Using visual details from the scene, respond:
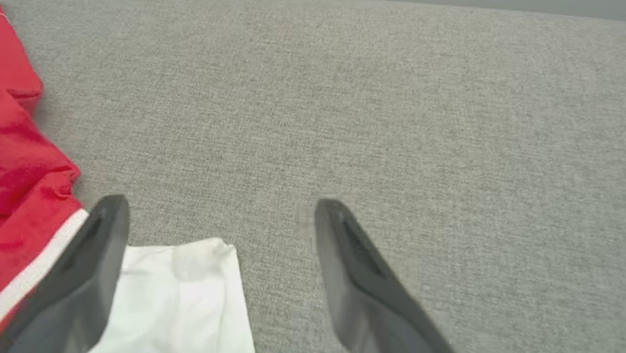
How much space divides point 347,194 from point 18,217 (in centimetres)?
13.5

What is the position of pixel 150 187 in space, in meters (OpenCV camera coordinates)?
(-0.070, 0.005, 0.195)

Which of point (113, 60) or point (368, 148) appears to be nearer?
point (368, 148)

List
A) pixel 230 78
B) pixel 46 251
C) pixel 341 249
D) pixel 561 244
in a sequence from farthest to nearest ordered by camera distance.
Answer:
pixel 230 78 → pixel 561 244 → pixel 46 251 → pixel 341 249

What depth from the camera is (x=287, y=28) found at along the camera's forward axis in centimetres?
29.9

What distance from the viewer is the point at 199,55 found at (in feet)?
0.872

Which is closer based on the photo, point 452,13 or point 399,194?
point 399,194

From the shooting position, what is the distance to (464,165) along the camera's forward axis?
0.733 feet

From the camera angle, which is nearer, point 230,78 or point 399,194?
point 399,194

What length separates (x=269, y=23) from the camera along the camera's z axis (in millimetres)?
305

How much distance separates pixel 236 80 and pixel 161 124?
5.1 centimetres

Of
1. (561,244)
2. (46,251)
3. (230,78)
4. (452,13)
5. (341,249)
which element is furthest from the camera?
(452,13)

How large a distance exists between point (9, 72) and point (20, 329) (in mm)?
211

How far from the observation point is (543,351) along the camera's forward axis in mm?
172

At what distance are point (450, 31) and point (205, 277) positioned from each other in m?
0.230

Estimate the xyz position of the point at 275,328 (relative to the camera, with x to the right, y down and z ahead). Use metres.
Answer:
(-0.013, 0.052, 0.163)

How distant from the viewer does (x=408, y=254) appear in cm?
18.9

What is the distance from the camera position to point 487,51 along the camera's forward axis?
0.297m

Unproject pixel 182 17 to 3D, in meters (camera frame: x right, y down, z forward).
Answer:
(-0.086, -0.106, 0.301)

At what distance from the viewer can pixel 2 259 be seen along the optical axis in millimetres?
154

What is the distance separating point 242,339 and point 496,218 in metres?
0.112

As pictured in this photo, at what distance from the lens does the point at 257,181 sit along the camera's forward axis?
0.671ft

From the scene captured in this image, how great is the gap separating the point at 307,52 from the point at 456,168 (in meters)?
0.108
